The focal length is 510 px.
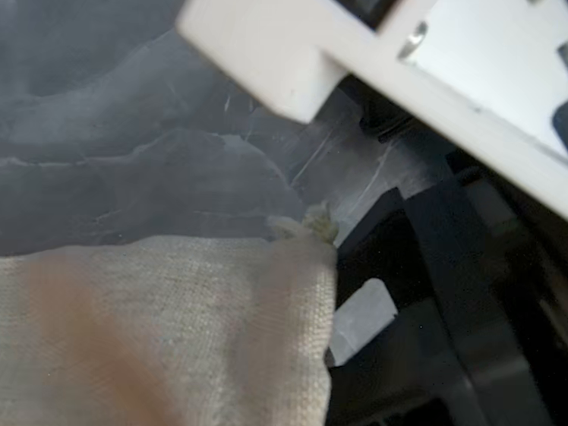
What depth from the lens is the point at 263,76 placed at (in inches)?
3.60

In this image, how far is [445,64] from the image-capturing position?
10.5 centimetres

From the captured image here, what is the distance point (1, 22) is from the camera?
324 millimetres

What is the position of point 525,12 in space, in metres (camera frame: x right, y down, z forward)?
(0.046, -0.036, 0.106)

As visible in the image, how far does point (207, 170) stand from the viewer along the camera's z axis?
1.030 ft

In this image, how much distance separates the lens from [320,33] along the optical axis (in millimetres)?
88

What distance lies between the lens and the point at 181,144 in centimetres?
31.7

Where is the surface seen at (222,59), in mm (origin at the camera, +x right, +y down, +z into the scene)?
(-11, -25, 92)

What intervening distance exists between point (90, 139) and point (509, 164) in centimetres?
27.0

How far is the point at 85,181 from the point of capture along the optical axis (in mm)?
297

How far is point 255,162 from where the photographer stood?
322 millimetres

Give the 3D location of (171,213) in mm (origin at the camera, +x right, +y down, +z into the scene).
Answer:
(-68, 0, 299)

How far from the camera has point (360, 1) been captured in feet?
0.284
